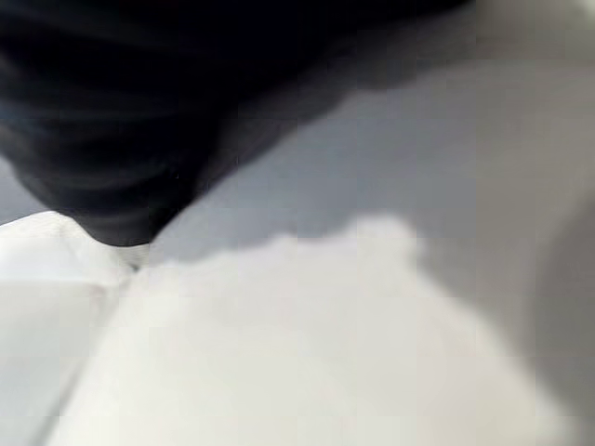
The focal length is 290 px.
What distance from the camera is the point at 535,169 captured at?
7.8 centimetres

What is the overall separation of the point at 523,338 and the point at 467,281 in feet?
0.049

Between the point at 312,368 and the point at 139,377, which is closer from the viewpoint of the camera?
the point at 312,368

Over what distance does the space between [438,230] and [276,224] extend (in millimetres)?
43

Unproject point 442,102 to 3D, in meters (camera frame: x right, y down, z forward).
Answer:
(0.053, -0.045, 0.099)

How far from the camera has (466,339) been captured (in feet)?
0.203

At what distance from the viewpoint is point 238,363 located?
0.100 m

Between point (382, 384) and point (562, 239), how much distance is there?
5.3cm

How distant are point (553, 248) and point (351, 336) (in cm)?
5.0

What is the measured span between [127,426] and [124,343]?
0.034 m

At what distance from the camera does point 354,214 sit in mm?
84

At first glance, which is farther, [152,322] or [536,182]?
[152,322]

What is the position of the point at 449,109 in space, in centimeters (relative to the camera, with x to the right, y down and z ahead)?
(5.4, -4.1, 9.5)

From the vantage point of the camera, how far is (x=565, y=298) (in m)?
0.061

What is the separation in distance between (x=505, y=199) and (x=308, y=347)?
6.2 cm

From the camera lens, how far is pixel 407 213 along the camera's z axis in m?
0.079

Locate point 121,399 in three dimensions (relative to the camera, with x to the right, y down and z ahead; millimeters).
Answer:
(-50, 50, 91)

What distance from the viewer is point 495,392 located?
5.6 centimetres

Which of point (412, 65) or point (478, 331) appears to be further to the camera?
point (412, 65)

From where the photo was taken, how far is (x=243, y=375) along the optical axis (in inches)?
3.57

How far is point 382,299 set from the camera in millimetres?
70
